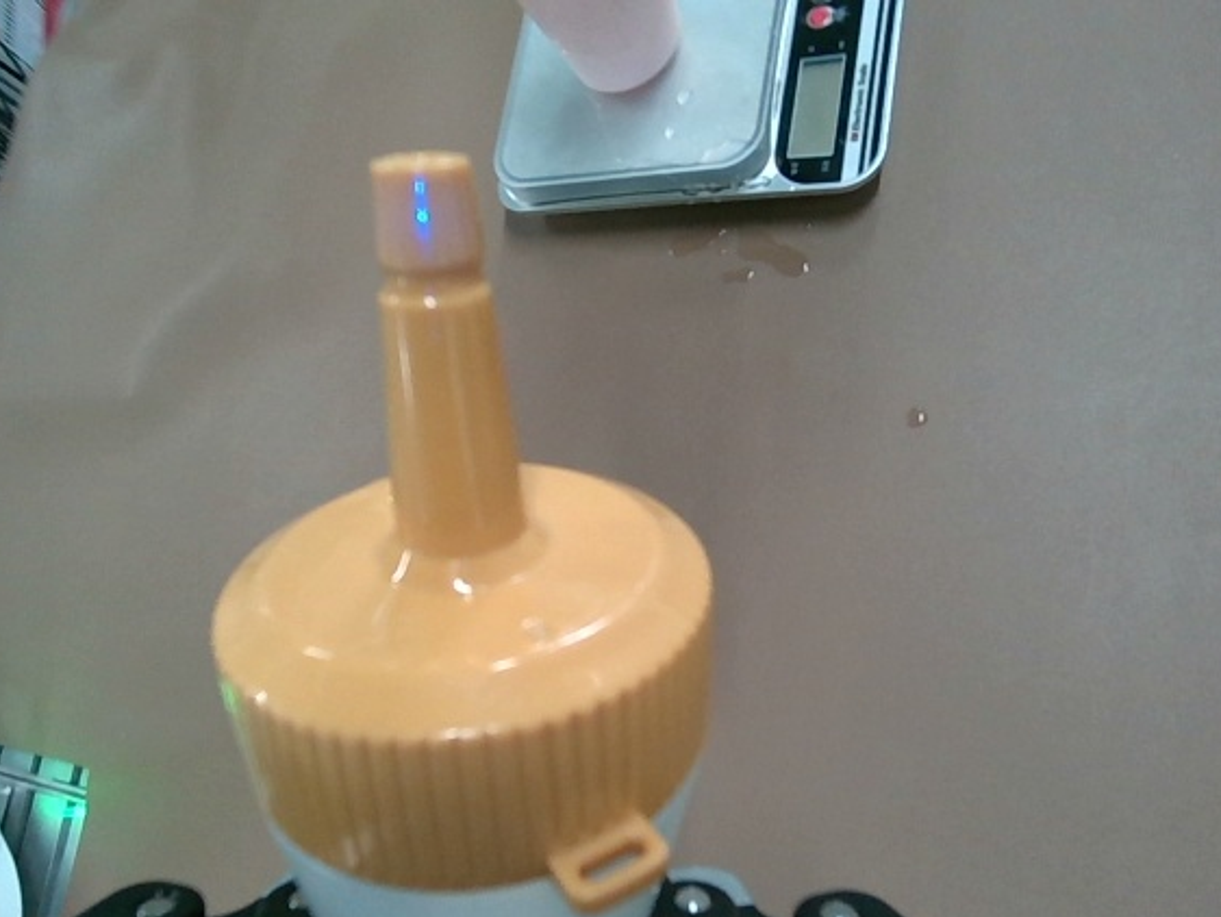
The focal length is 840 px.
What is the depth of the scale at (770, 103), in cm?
42.5
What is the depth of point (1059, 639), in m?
0.33
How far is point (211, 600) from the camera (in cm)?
50.3
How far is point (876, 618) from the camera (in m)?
0.36
